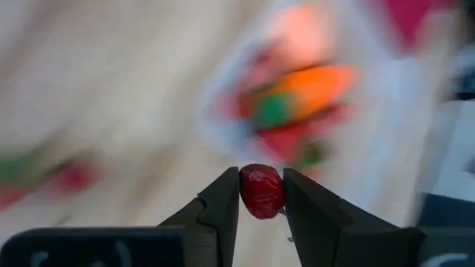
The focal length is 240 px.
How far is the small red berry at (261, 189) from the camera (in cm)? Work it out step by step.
True span: about 2.3 cm
Edges: (261, 165), (263, 219)
Span in the image = sqrt((263 - 261)^2 + (219 - 165)^2) = 54 px
Depth = focal length * true span / span in the image = 240 * 2.3 / 54 = 10.2 cm
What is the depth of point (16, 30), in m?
0.153
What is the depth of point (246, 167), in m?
0.110
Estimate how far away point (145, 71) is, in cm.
18.9
